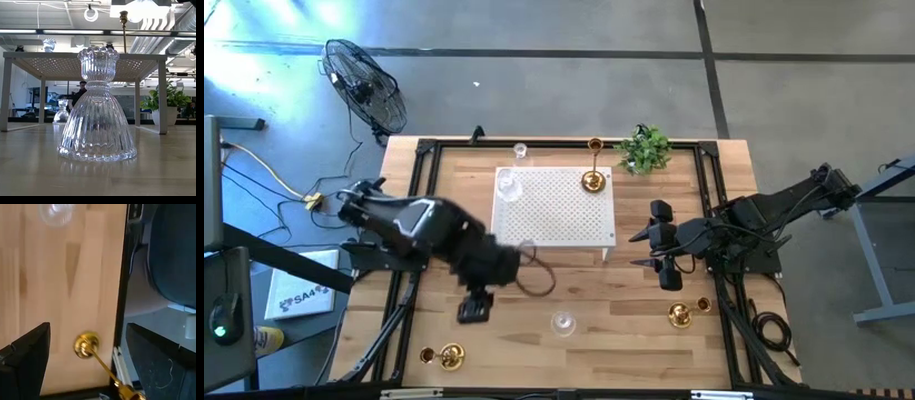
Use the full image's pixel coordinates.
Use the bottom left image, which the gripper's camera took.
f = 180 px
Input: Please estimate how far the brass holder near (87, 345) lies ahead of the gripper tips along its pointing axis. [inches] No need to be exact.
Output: 10
